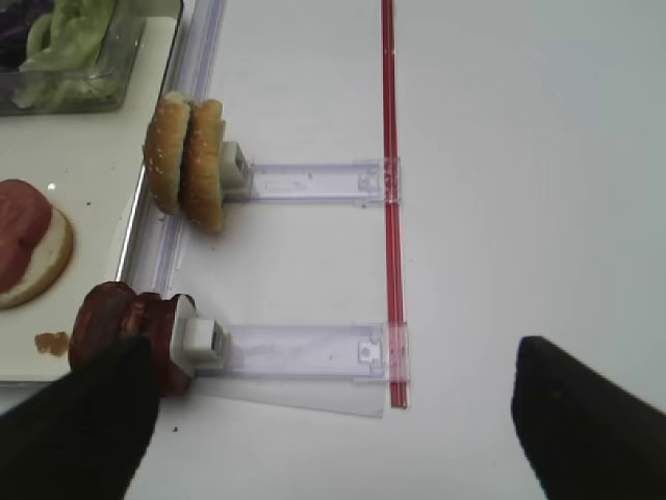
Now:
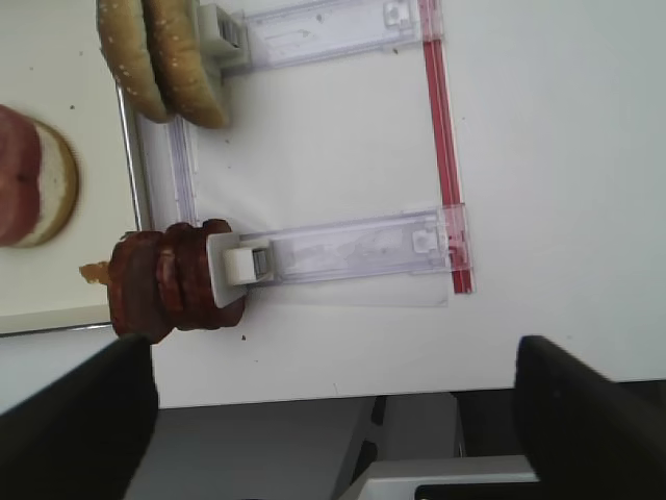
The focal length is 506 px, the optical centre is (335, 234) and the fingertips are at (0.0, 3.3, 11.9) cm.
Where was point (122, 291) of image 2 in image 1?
[91, 317]
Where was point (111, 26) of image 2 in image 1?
[162, 122]
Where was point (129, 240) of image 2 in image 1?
[109, 285]
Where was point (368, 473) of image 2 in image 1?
out of view
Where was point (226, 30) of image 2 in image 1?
[239, 165]
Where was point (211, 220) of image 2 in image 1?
[182, 295]
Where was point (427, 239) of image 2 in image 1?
[371, 350]
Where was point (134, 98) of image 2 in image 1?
[157, 177]
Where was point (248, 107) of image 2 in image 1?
[238, 227]
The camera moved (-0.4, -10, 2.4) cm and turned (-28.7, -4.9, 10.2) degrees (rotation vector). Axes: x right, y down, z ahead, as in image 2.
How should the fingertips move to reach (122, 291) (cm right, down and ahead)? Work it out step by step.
In image 1: (91, 317)
Lens distortion: small
With the camera's turn undone = (91, 317) rotated by (28.7, 4.9, -10.2) degrees = (133, 98)
Shift in y = 98 - 291 = -193 px
Pixels from centre = 98 - 234 = -136 px
Depth = (focal length * move down - pixels from centre * move ahead) / shift = (506 * (-10) - (-136) * 2.4) / (-193) = (-5060 - (-326.4)) / (-193) = -4733.6 / (-193) = 24.5 cm
Right of the camera = (x - centre x) * depth / focal length = (122 - 335) * 24.5 / 506 = -10.3 cm
Down from the camera = (y - centre y) * depth / focal length = (291 - 234) * 24.5 / 506 = 2.8 cm
Offset = (right, down, depth) - fingertips = (-10.3, 2.8, 24.5) - (0.0, 3.3, 11.9) = (-10.3, -0.5, 12.6) cm
Would the fingertips close on that exact spot? no
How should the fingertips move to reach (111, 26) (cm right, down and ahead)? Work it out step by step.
In image 1: (162, 122)
Lens distortion: small
With the camera's turn undone = (162, 122) rotated by (28.7, 4.9, -10.2) degrees = (124, -155)
Shift in y = -155 - 26 = -181 px
Pixels from centre = -155 - 234 = -389 px
Depth = (focal length * move down - pixels from centre * move ahead) / shift = (506 * (-10) - (-389) * 2.4) / (-181) = (-5060 - (-933.6)) / (-181) = -4126.4 / (-181) = 22.8 cm
Right of the camera ~ -10.0 cm
Down from the camera ~ -9.2 cm
Offset = (right, down, depth) - fingertips = (-10.0, -9.2, 22.8) - (0.0, 3.3, 11.9) = (-10.0, -12.5, 10.9) cm
Would the fingertips close on that exact spot? no
